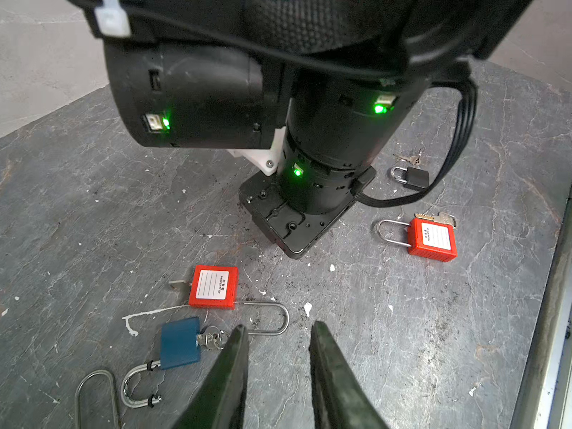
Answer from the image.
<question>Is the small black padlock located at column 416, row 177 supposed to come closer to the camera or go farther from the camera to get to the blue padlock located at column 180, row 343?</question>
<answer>Closer.</answer>
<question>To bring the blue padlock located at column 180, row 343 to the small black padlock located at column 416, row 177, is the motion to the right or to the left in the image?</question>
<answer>Right.</answer>
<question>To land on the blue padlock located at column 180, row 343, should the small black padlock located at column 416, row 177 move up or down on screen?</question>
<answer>Down.</answer>
